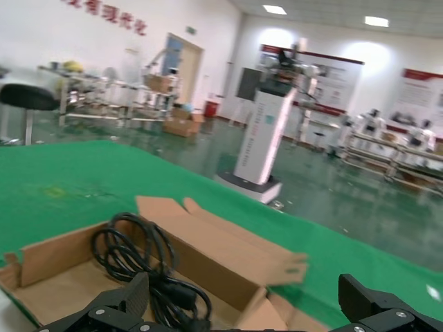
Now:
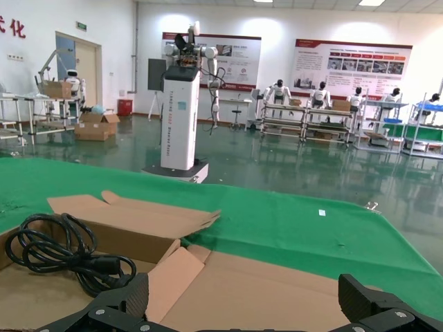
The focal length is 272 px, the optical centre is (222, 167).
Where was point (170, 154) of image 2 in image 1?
[246, 165]
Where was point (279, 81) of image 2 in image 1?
[375, 111]
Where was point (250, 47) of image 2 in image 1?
[349, 70]
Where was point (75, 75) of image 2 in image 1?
[175, 72]
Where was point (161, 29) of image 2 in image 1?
[261, 41]
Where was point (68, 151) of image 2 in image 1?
[153, 140]
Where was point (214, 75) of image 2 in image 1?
[309, 94]
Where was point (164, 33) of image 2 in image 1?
[263, 45]
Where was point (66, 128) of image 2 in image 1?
[157, 119]
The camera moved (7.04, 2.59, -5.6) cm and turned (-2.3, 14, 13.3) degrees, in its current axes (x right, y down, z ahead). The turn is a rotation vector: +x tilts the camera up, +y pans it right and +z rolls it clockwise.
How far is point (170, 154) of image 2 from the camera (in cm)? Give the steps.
Same point in image 1: (246, 165)
Lens distortion: small
Corrected for the turn = (246, 165) rotated by (2.3, -14, -13.3) degrees = (177, 156)
Shift in x = 177 - 170 = 7 px, too small to triangulate
Depth by eye ≈ 262.5 cm
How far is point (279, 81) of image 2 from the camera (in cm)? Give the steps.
Same point in image 1: (375, 111)
Lens distortion: small
Corrected for the turn = (375, 111) rotated by (2.3, -14, -13.3) degrees = (282, 81)
Shift in x = 282 - 279 = 3 px, too small to triangulate
Depth by eye ≈ 615.9 cm
